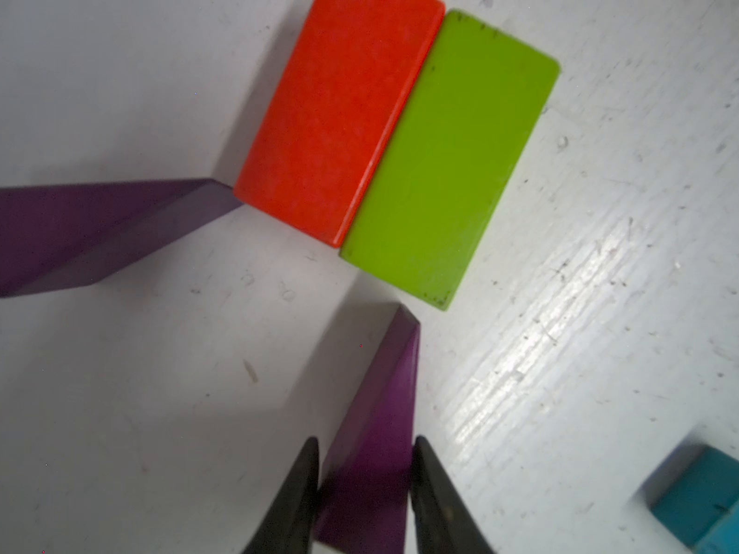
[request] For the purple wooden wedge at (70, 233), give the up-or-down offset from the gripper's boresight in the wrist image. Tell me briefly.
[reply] Approximately 6.1 centimetres up.
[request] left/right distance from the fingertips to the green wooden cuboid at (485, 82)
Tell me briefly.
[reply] Something like 2.8 centimetres right.
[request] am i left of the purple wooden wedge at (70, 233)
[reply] nope
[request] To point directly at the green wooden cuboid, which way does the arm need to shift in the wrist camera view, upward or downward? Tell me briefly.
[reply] The answer is up.
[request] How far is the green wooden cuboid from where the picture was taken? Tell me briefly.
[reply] 7.3 centimetres from the camera.
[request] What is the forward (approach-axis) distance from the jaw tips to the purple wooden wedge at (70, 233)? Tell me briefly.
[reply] It's 1.2 centimetres.
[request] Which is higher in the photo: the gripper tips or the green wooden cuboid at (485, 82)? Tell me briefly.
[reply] In the photo, the green wooden cuboid at (485, 82) appears higher than the gripper tips.
